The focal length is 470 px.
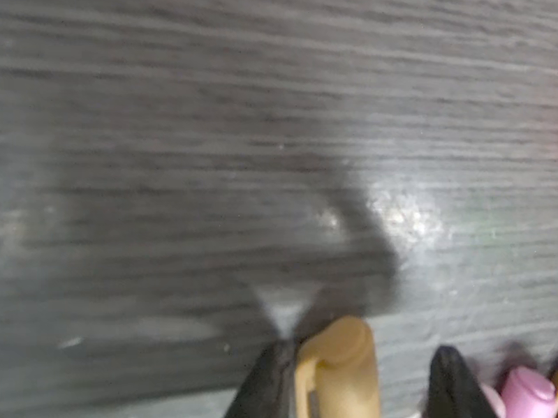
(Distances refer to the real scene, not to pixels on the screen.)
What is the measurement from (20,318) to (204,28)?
5.5 cm

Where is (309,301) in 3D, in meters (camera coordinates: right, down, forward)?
(0.007, 0.017, 0.101)

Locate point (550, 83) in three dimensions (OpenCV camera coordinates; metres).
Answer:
(0.055, -0.023, 0.085)

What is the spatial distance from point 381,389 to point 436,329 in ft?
0.062

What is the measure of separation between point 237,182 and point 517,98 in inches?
2.23

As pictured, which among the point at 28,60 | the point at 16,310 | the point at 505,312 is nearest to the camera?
the point at 28,60

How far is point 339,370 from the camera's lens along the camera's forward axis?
9.6 cm

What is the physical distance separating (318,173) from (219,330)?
36 millimetres

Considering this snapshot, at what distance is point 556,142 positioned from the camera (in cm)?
9.3

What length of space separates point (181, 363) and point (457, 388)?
0.171 feet

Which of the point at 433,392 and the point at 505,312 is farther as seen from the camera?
the point at 505,312

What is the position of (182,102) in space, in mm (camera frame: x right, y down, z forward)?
(-15, -16, 75)

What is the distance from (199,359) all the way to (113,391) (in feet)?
0.052

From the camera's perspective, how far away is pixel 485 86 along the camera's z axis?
83 mm

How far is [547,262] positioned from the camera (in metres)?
0.111

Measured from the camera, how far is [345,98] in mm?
79

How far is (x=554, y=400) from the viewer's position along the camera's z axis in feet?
0.395

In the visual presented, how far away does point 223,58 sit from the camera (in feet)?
0.237

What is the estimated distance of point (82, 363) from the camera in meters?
0.097

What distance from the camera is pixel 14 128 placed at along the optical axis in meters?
0.073

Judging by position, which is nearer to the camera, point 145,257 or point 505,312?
point 145,257

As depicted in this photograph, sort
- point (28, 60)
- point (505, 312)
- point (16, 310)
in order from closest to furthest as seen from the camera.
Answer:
point (28, 60), point (16, 310), point (505, 312)

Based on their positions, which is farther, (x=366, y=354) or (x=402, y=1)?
(x=366, y=354)
